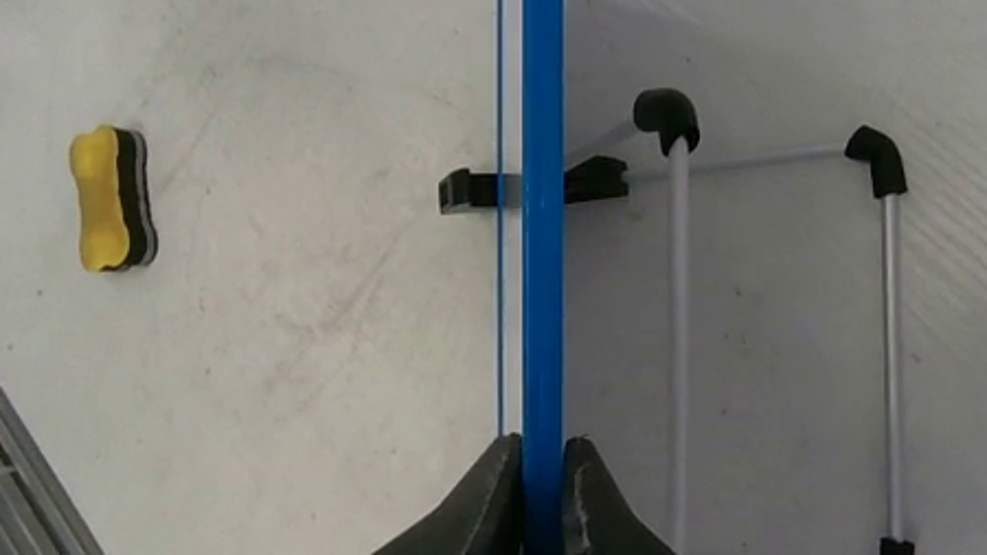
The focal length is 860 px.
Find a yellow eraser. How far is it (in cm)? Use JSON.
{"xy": [106, 156], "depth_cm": 43.3}
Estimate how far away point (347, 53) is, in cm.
38.3
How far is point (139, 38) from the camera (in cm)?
44.5
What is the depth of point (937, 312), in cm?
28.0
